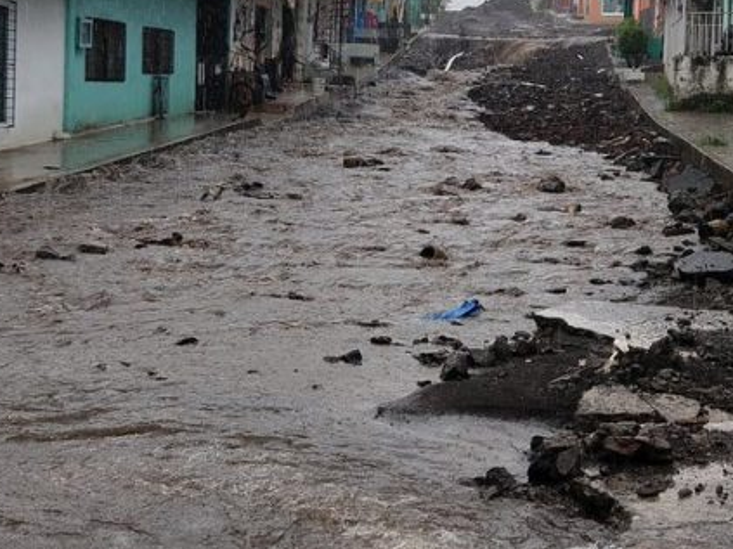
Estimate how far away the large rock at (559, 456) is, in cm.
400.0
